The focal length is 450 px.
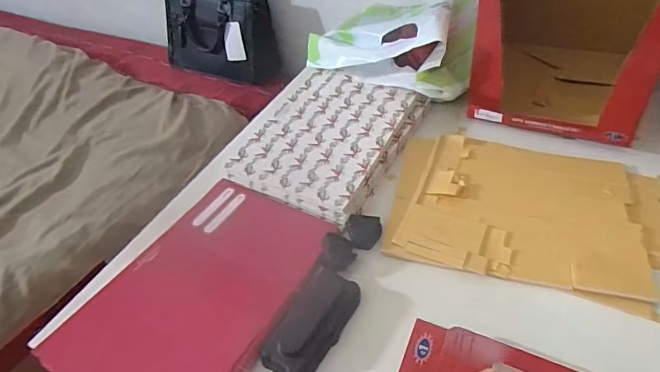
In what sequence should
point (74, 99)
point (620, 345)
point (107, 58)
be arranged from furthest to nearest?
point (107, 58)
point (74, 99)
point (620, 345)

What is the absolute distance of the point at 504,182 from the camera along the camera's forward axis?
540mm

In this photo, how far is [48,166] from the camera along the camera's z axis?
84.3cm

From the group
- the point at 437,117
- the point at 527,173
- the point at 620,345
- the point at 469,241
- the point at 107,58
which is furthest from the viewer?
the point at 107,58

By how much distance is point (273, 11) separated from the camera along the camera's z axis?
100.6 cm

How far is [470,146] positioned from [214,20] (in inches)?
25.71

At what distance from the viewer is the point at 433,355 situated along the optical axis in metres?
0.421

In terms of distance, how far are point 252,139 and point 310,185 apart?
124 millimetres

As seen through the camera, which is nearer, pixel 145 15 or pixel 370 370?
pixel 370 370

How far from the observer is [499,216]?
50.8cm

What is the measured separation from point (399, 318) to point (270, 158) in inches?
9.90

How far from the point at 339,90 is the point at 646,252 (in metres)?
0.425

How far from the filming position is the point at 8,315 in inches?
24.16

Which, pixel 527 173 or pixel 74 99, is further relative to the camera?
pixel 74 99

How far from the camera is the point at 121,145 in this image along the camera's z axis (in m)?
0.843

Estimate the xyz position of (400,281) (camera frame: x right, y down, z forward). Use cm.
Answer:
(7.2, 9.6, 47.2)

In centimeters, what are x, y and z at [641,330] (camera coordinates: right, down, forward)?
(27.7, 12.7, 41.8)

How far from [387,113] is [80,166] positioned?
0.566 m

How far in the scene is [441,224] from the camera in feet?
1.682

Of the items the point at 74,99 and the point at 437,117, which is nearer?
the point at 437,117

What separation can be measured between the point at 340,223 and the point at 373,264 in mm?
62

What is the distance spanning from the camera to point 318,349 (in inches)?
16.73

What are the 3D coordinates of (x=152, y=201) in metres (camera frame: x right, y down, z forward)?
(-0.293, 0.025, 0.757)
